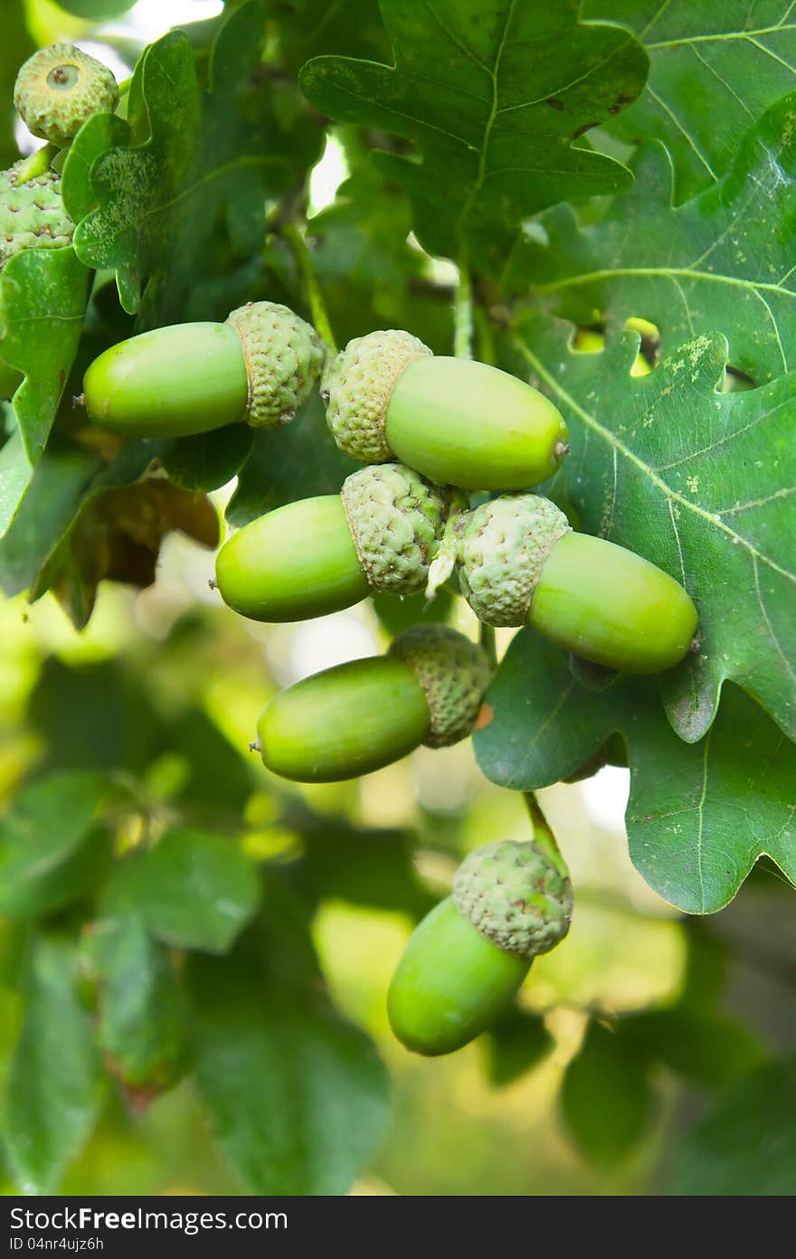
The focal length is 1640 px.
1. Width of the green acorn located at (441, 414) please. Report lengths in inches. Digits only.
0.6
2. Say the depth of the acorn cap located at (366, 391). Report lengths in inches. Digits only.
8.0
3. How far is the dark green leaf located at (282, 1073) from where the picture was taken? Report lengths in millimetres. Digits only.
310
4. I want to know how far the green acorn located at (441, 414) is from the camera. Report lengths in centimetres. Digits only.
19.7
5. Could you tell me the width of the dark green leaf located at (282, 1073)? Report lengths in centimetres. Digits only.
3.3
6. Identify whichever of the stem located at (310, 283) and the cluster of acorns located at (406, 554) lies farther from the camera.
stem
